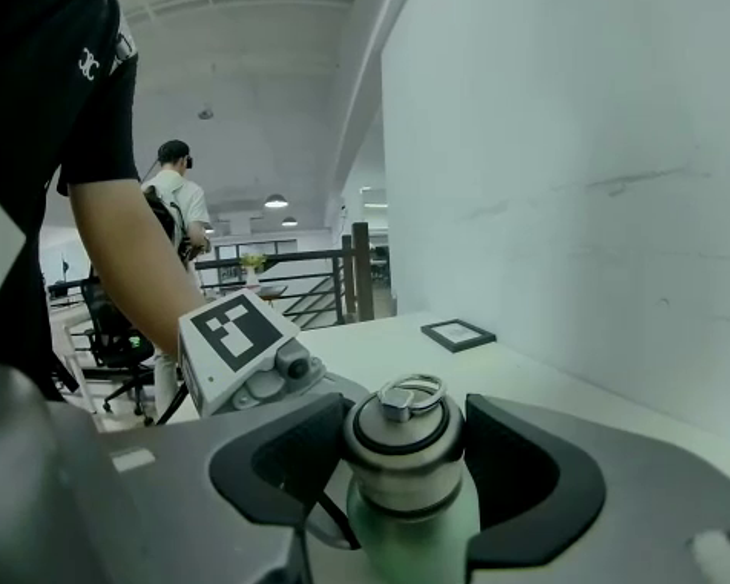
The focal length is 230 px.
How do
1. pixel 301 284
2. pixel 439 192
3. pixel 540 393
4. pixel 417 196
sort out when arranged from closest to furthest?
1. pixel 540 393
2. pixel 439 192
3. pixel 417 196
4. pixel 301 284

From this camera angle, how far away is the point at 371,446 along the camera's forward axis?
79mm

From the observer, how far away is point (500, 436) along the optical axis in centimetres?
6.0

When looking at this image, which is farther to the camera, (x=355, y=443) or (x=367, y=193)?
(x=367, y=193)

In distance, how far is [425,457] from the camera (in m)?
0.073

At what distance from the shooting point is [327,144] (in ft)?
11.206

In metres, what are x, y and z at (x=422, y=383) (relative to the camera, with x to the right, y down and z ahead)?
(0.024, 0.041, 0.095)

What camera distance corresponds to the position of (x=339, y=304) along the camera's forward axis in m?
2.535

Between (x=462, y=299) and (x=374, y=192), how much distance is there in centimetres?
441.5

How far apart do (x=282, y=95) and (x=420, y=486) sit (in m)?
3.651

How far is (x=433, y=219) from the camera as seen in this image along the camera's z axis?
26.09 inches

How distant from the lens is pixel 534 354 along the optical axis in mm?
337

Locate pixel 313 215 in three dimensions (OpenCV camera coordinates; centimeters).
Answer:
(-117.5, -169.7, 508.0)

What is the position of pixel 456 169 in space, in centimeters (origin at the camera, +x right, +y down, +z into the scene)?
(22.0, -31.1, 50.7)

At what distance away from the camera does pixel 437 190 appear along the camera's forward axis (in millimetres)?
611

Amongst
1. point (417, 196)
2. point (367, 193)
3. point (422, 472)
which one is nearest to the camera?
point (422, 472)

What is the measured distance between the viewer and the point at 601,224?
7.80 inches

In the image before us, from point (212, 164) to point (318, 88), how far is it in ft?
7.510

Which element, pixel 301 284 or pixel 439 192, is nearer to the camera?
pixel 439 192

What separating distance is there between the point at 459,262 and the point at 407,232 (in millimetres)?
373

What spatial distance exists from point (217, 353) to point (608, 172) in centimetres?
44.6

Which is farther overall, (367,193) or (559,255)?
(367,193)

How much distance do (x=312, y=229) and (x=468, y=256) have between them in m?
5.184
